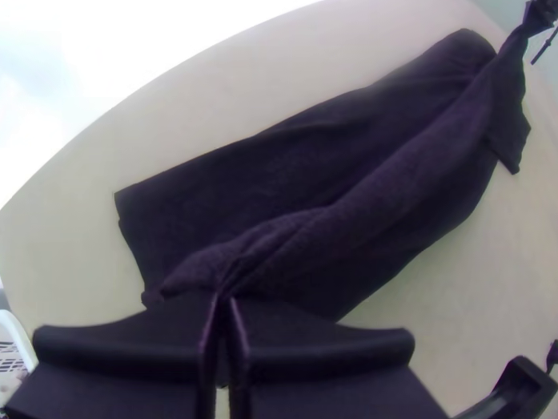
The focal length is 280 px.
Depth estimate for the point at (377,42), please. Report lengths in mm. Just the number.
Answer: 348
camera to the point at (368,324) distance pls
Report lengths in mm. Just the number.
Answer: 244
What's the distance to the point at (248,4) from the camera position in mm? Just the number.
Answer: 413
What is the true 3D distance from the point at (423,375) to the point at (377,42) in mm? Just the number.
Answer: 439
